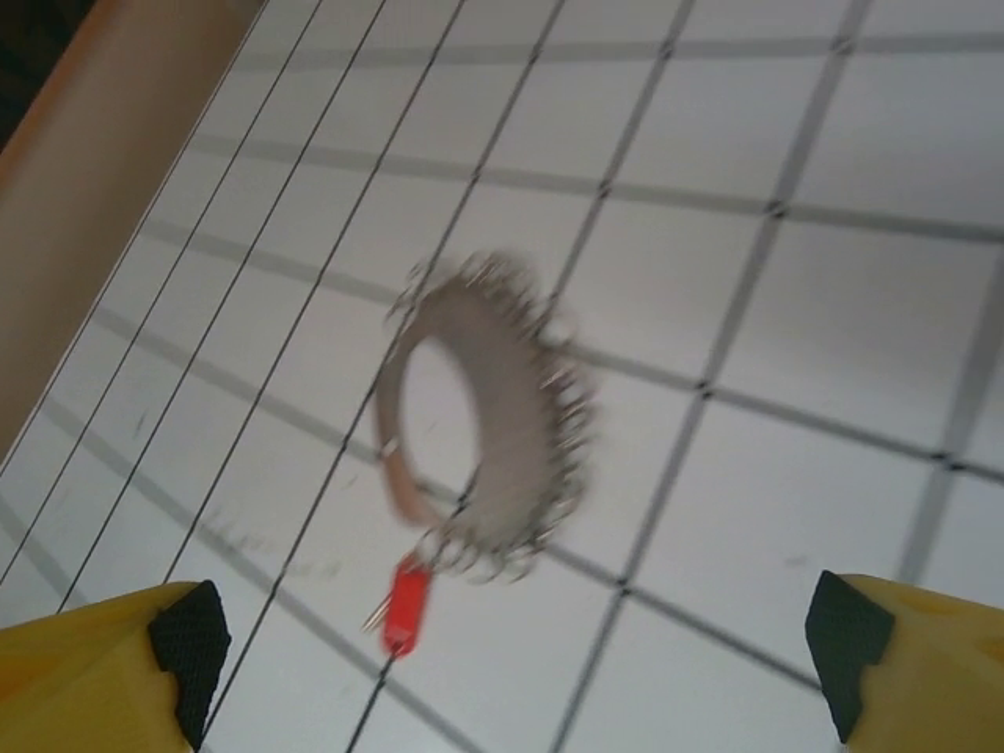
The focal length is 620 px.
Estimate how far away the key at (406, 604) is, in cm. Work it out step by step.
True size ≈ 4.7 cm
Edge pixels: (382, 645), (427, 570)
Size in the image = √((427 - 382)² + (645 - 570)²) = 87 px
Depth = focal length × true size / size in the image = 620 × 4.7 / 87 = 33.5 cm
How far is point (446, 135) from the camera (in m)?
0.45
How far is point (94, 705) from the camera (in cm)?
6.6
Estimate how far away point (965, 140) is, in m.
0.28
